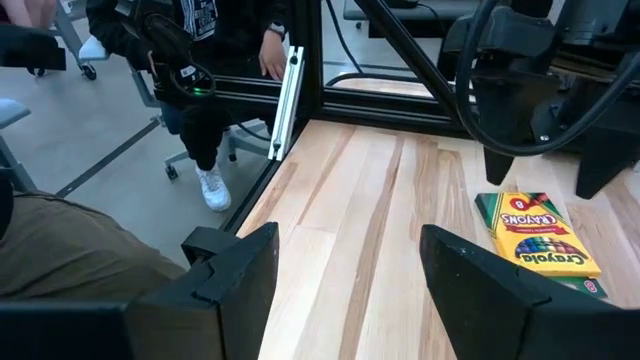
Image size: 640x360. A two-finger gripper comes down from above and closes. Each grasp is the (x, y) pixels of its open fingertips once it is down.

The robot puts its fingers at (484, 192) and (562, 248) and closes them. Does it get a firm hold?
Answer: No

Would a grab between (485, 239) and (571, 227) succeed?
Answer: Yes

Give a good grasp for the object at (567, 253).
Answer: [[481, 232], [577, 233]]

